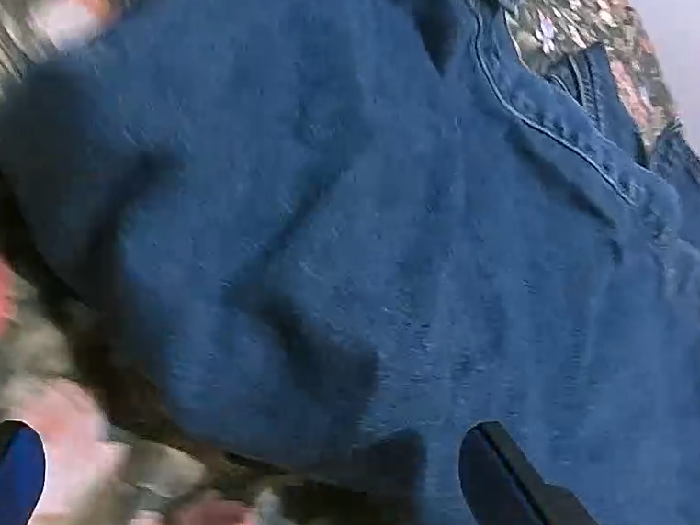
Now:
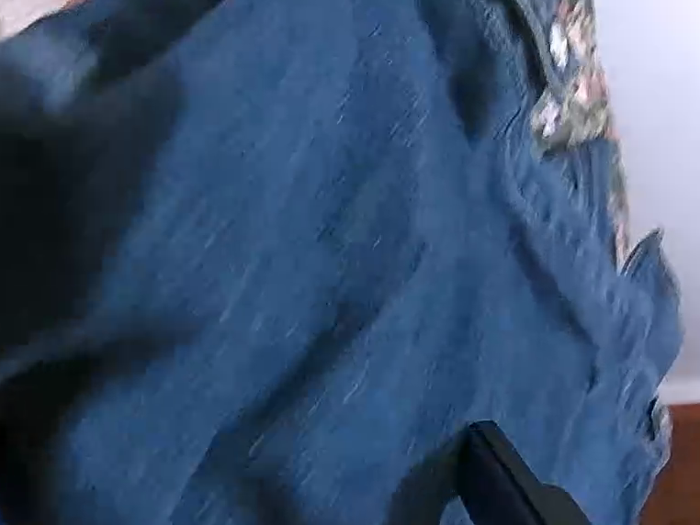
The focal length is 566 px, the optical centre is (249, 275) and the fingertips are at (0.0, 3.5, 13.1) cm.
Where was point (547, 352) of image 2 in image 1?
[564, 232]
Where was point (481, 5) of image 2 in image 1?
out of view
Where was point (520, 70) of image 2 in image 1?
out of view
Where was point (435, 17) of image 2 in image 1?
out of view
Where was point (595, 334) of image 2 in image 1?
[610, 213]
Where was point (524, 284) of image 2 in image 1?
[530, 177]
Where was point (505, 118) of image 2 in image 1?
[468, 39]
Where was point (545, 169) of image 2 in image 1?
[533, 79]
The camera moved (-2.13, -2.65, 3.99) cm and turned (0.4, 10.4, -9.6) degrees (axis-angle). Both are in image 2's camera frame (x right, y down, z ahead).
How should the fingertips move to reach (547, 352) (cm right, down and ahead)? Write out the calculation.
Match in image 1: (564, 232)
Lens distortion: large, but it mostly cancels out here
Corrected for the turn = (564, 232) rotated by (-0.4, -10.4, 9.6) degrees = (443, 280)
Parallax in x = 443 - 547 = -104 px
Pixels from centre = 443 - 249 = 194 px
Depth = (focal length * move right - pixels from centre * move ahead) / parallax = (566 * (-2.13) - 194 * 3.99) / (-104) = (-1205.58 - 774.06) / (-104) = -1979.64 / (-104) = 19.0 cm
Right of the camera: about 11.2 cm
Down from the camera: about 2.9 cm
From the fingertips = (right, down, depth) - fingertips = (11.2, 2.9, 19.0) - (0.0, 3.5, 13.1) = (11.2, -0.6, 5.9) cm
If I closed now, would that point be between the fingertips? no
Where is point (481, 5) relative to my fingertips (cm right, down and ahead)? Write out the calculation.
Match in image 1: out of view, so can't triangulate
Estimated depth: about 14.8 cm
Right of the camera: about 7.1 cm
Down from the camera: about -8.2 cm
From the fingertips = (right, down, depth) - fingertips = (7.1, -8.2, 14.8) - (0.0, 3.5, 13.1) = (7.1, -11.7, 1.7) cm
If I closed now, would that point be between the fingertips? no
